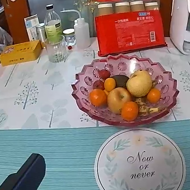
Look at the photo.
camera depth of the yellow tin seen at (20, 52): 63.0 centimetres
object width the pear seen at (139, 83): 7.1 centimetres
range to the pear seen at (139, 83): 42.4 centimetres
